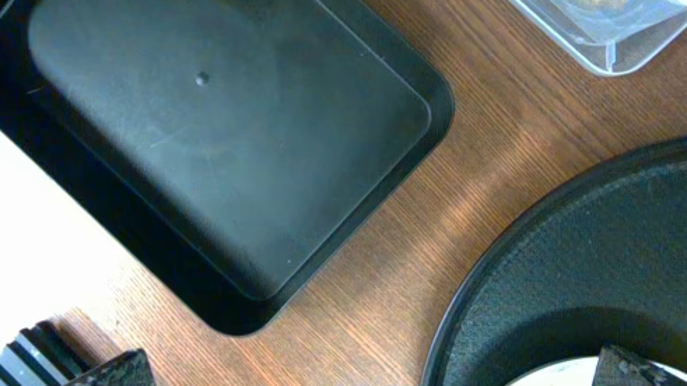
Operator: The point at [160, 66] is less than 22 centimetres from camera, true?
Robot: nope
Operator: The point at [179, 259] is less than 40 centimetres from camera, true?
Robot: yep
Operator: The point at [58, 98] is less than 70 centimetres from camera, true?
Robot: yep
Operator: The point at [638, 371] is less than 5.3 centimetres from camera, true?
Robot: nope
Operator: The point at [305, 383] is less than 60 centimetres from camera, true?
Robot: yep
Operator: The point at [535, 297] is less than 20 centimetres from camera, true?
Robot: nope
